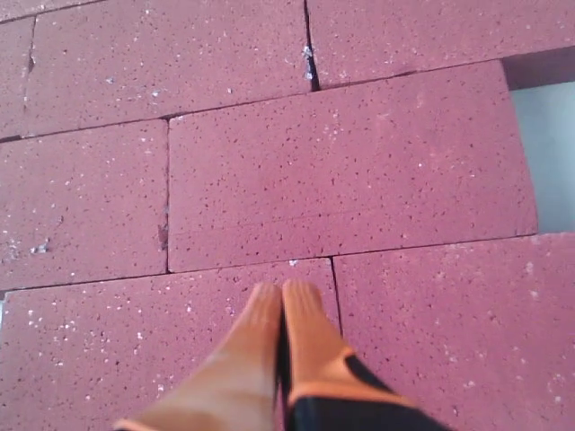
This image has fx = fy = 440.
[INFO] lens-to-point at column 465, row 136 distance (inches): 11.3
[INFO] the point at column 181, row 294 vs the point at column 502, row 407 nearer: point at column 502, row 407
[INFO] the point at column 273, row 180 z distance from camera (inches): 12.0
[INFO] the point at column 465, row 136 / the point at column 358, row 275 distance (inches): 4.4
[INFO] the point at column 365, row 339 distance from viewpoint (inches): 10.4
[INFO] camera depth of the point at column 358, row 275 (inches): 10.8
[INFO] the point at column 331, row 144 distance to camera (inches): 12.0
